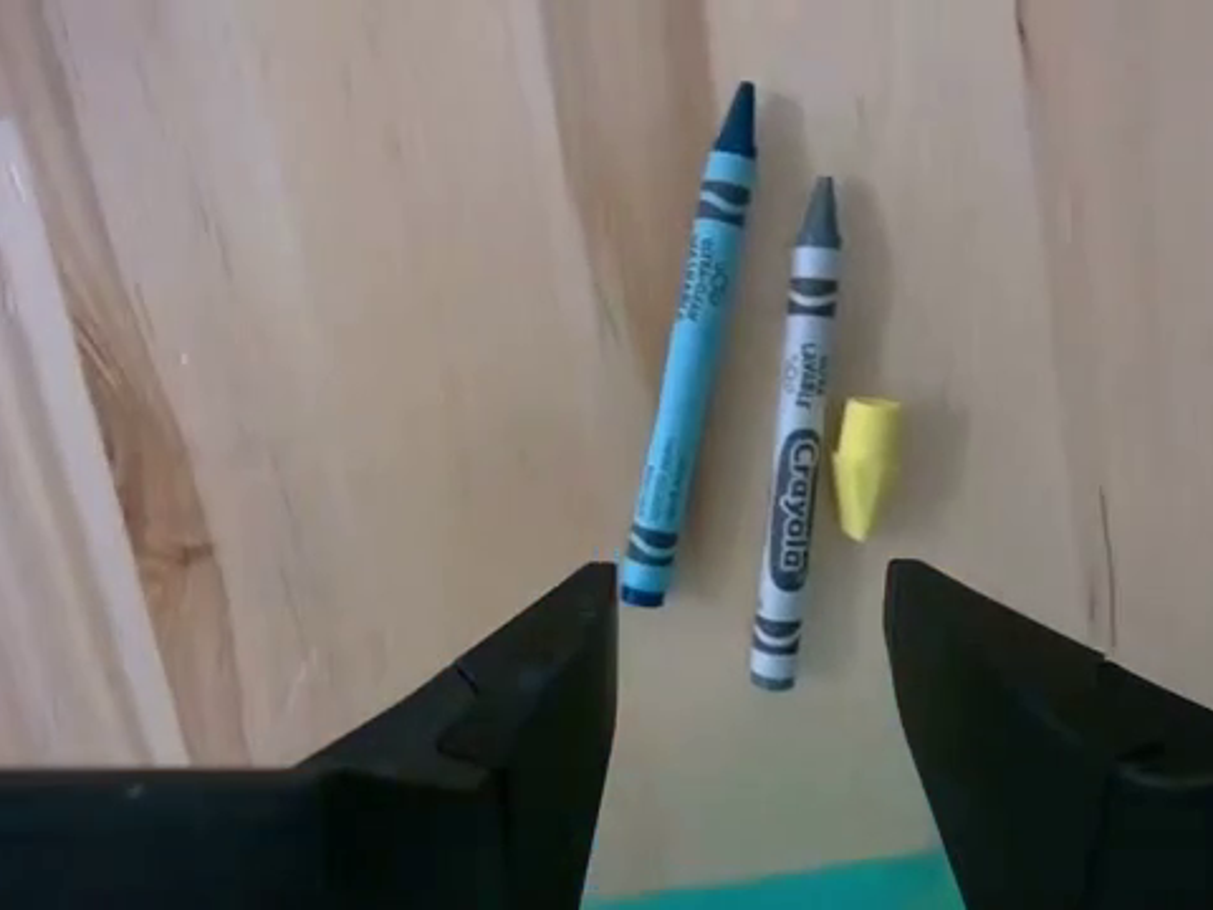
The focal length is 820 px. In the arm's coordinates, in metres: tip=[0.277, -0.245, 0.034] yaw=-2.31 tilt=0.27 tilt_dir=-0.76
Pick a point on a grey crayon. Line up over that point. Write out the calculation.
Grey crayon: at (794, 443)
Going straight down, the gripper lands at: (738, 544)
Offset right in the image ≈ 0.009 m
Offset up in the image ≈ 0.019 m
Image right, in the arm's axes = (cos(yaw), sin(yaw)) = (cos(-2.31), sin(-2.31)) = (-0.674, -0.739)
Image up, in the arm's axes = (-sin(yaw), cos(yaw)) = (0.739, -0.674)
Move = offset right × image right + offset up × image up = 0.009 × (-0.674, -0.739) + 0.019 × (0.739, -0.674) = (0.008, -0.019) m
Target = tip + move = (0.277, -0.245) + (0.008, -0.019) = (0.285, -0.264) m
Distance to move = √(0.008² + (-0.019)²) = 0.021 m
Already lined up (within 0.02 m)? 0.021 ≥ 0.02, so no
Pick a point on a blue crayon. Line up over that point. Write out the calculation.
Blue crayon: at (686, 355)
Going straight down, the gripper lands at: (738, 544)
Offset right in the image ≈ -0.010 m
Offset up in the image ≈ 0.034 m
Image right, in the arm's axes = (cos(yaw), sin(yaw)) = (cos(-2.31), sin(-2.31)) = (-0.674, -0.739)
Image up, in the arm's axes = (-sin(yaw), cos(yaw)) = (0.739, -0.674)
Move = offset right × image right + offset up × image up = -0.010 × (-0.674, -0.739) + 0.034 × (0.739, -0.674) = (0.032, -0.016) m
Target = tip + move = (0.277, -0.245) + (0.032, -0.016) = (0.309, -0.261) m
Distance to move = √(0.032² + (-0.016)²) = 0.036 m
Already lined up (within 0.02 m)? 0.036 ≥ 0.02, so no
